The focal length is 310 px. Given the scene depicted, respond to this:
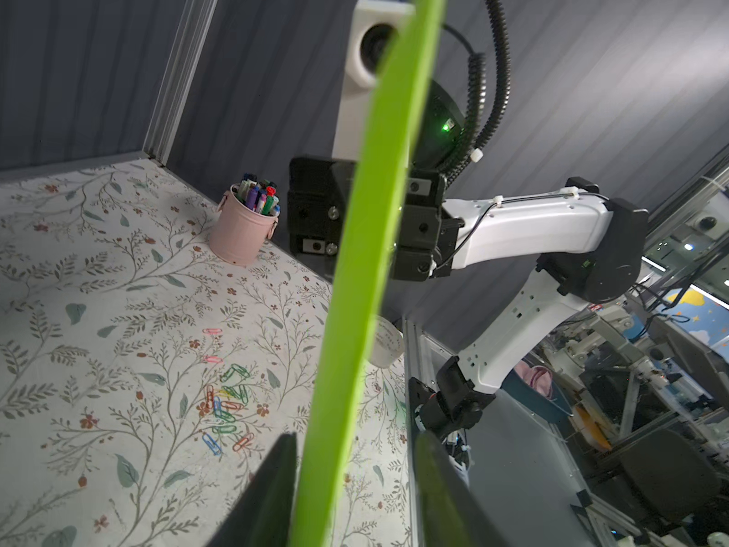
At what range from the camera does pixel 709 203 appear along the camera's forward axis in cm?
65.4

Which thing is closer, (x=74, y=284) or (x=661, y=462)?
(x=74, y=284)

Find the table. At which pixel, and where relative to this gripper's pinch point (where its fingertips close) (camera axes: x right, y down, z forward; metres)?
[227,408], offset (-0.170, 0.109, 0.285)

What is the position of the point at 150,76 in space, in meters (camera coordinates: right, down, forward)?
(-0.430, -0.369, 0.597)

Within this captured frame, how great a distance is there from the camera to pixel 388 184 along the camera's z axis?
0.071m

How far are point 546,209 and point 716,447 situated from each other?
2.983 meters

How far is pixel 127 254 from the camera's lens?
45.0 centimetres

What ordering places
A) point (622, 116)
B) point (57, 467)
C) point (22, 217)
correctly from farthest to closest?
point (622, 116) > point (22, 217) > point (57, 467)

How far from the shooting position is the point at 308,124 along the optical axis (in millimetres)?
670

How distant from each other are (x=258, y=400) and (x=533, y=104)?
711mm

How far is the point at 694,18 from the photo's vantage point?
557mm

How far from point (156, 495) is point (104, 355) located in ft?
0.517

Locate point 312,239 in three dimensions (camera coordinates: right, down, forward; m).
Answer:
(-0.037, -0.022, 0.217)

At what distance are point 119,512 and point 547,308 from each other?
51.8cm

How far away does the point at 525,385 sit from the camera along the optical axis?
2.890 feet

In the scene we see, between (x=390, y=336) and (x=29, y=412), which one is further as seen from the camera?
(x=390, y=336)

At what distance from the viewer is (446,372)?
0.546 m

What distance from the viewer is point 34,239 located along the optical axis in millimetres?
378
